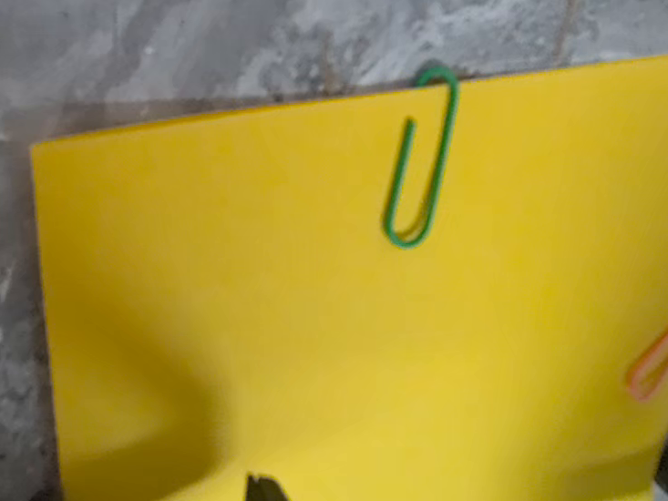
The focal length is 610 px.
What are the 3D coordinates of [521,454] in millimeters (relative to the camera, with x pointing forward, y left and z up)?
(152, -36, -39)

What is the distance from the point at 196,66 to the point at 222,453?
0.060 meters

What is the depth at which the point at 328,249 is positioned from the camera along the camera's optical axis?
10.3 centimetres

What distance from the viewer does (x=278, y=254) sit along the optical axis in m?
0.098

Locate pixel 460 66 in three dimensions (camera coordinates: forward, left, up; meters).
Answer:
(0.107, -0.019, 0.029)

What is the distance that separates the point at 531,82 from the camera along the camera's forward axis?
117 millimetres

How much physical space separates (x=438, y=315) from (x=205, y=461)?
1.90 inches

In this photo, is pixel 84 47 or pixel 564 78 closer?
pixel 84 47

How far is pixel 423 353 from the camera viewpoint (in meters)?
0.124

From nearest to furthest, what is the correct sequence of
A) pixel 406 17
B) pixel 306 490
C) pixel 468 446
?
pixel 406 17, pixel 306 490, pixel 468 446

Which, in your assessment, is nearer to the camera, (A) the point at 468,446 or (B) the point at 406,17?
(B) the point at 406,17

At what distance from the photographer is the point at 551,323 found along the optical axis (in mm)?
142

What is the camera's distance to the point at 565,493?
0.167 meters

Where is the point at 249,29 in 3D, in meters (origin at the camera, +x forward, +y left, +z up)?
(0.083, 0.012, 0.029)

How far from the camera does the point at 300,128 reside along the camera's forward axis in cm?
9.3

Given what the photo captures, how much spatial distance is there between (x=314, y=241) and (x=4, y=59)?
0.055 metres

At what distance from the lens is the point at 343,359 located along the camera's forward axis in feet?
0.372

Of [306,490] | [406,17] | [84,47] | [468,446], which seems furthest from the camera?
[468,446]

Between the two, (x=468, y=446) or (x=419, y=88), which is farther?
(x=468, y=446)

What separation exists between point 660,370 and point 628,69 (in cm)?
7.2

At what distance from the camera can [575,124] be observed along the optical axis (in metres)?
0.126

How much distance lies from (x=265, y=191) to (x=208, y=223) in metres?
0.010

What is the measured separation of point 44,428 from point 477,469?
92 mm
